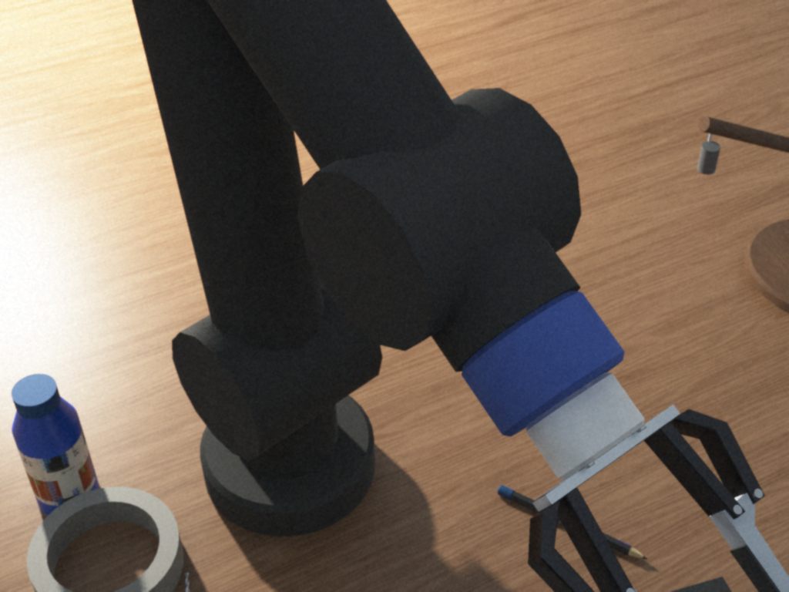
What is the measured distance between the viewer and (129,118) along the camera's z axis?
1.204 m

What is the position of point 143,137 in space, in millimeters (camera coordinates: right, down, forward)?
(-261, -165, 1177)

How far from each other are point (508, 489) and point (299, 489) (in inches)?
6.02

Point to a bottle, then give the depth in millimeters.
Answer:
(51,442), 768 millimeters

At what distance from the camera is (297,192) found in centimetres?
67.7

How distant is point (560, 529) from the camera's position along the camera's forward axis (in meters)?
0.807

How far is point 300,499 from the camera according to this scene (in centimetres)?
78.6

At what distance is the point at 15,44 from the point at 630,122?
712mm

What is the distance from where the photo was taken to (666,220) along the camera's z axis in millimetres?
1064

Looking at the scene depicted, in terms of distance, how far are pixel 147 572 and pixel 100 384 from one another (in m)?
0.210

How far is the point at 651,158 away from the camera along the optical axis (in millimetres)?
1138

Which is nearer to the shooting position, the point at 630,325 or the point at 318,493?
the point at 318,493

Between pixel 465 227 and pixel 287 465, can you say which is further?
pixel 287 465

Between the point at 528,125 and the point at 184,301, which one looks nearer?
the point at 528,125

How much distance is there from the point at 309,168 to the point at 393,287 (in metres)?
0.617

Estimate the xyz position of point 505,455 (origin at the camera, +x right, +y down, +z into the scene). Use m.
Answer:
(0.084, 0.121, 0.858)

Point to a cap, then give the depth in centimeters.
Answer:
(708, 157), 84.3 centimeters

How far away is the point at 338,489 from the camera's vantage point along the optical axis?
79.3cm

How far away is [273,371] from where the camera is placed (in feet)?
2.347
